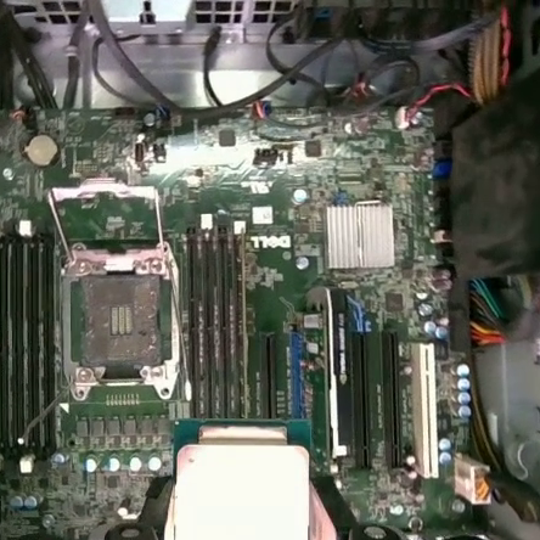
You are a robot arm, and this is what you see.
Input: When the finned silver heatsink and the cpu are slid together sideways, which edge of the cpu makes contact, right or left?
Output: right
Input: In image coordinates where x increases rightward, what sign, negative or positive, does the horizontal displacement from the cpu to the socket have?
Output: negative
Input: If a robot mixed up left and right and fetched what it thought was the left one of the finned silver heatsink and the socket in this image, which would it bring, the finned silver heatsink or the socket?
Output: the finned silver heatsink
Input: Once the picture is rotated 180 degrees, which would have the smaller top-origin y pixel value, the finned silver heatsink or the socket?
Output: the socket
